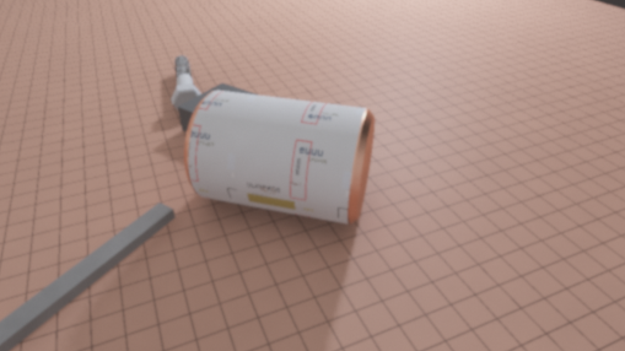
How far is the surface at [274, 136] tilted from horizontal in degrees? approximately 38 degrees
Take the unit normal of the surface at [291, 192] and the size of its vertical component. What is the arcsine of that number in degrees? approximately 1 degree
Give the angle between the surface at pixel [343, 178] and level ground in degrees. approximately 66 degrees
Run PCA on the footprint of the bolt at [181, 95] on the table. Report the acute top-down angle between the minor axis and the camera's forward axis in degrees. approximately 73 degrees
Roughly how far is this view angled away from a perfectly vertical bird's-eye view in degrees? approximately 53 degrees
